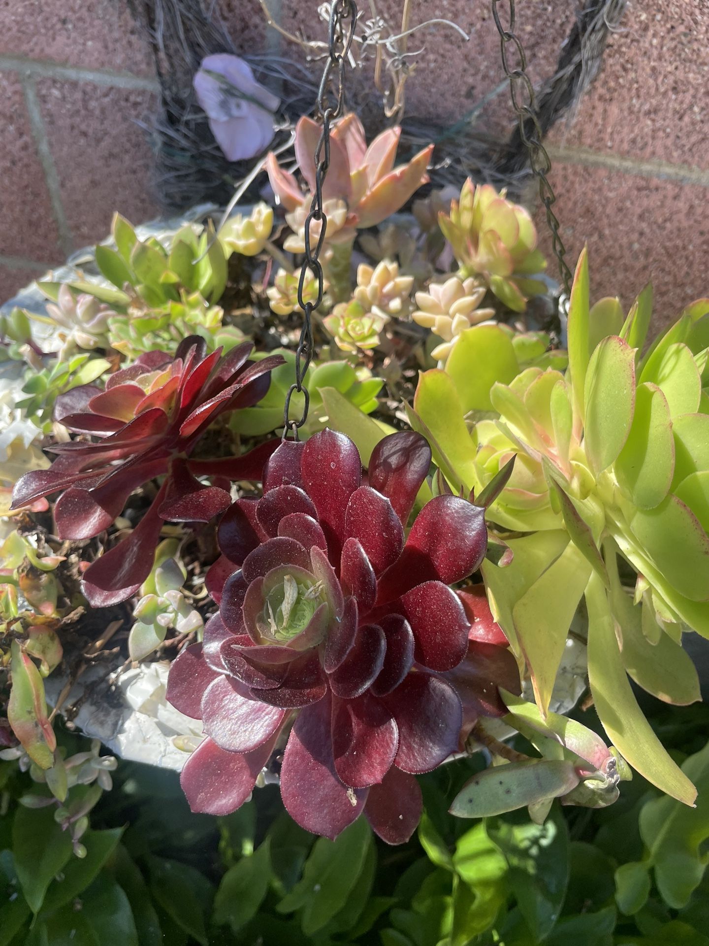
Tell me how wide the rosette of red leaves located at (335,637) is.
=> 145 mm
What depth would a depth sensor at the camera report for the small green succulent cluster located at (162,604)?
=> 397 mm
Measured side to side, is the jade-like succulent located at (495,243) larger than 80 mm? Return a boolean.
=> false
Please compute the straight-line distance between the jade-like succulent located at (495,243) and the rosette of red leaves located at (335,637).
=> 265 mm
